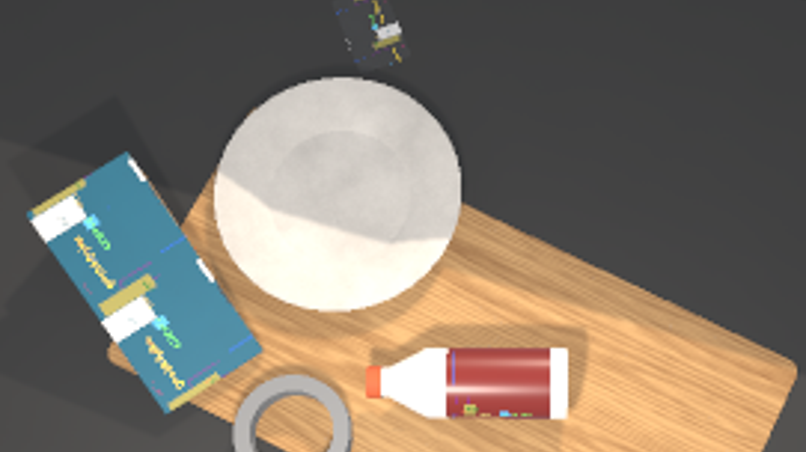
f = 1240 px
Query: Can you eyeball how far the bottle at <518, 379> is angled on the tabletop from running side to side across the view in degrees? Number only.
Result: 2
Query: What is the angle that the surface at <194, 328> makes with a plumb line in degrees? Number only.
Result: 72
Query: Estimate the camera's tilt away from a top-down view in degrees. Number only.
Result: 20
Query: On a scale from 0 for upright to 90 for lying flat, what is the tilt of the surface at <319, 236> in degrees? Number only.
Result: 90
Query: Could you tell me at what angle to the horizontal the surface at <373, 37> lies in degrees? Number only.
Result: 0
